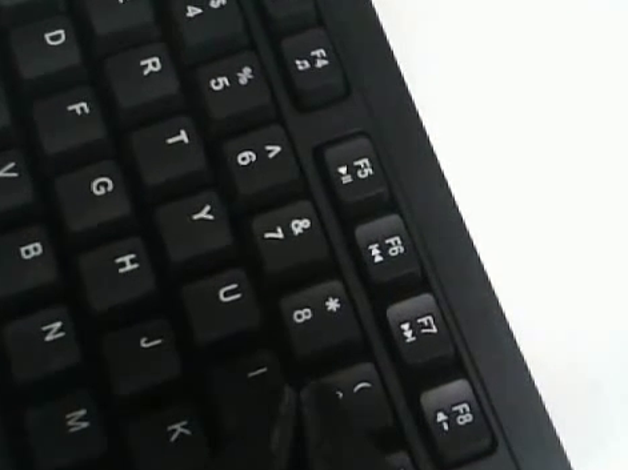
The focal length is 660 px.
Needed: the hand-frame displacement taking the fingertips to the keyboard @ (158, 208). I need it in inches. left 1.2 / up 1.5 / forward 1.6
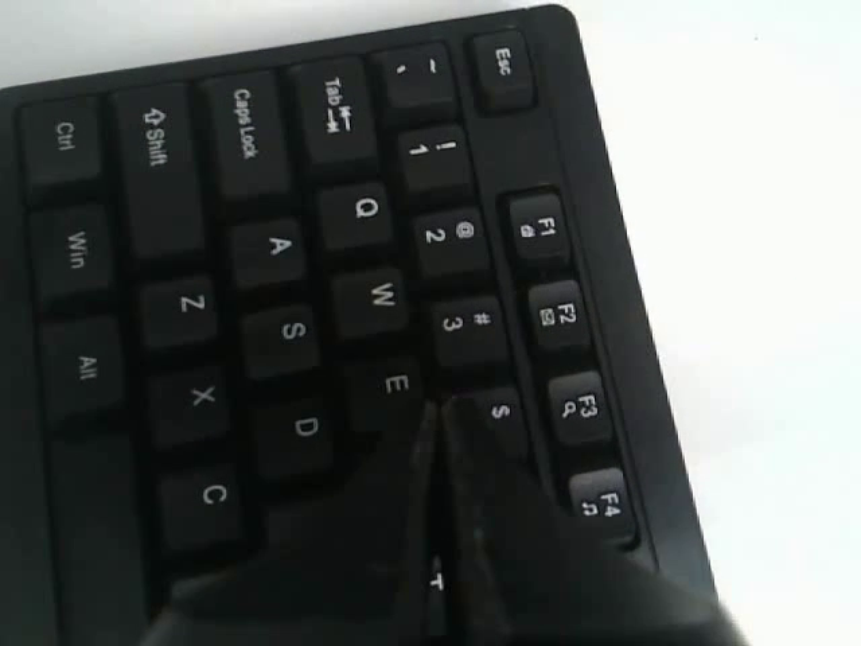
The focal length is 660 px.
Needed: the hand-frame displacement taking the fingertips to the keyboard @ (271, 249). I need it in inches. left 1.3 / up 1.4 / forward 1.2
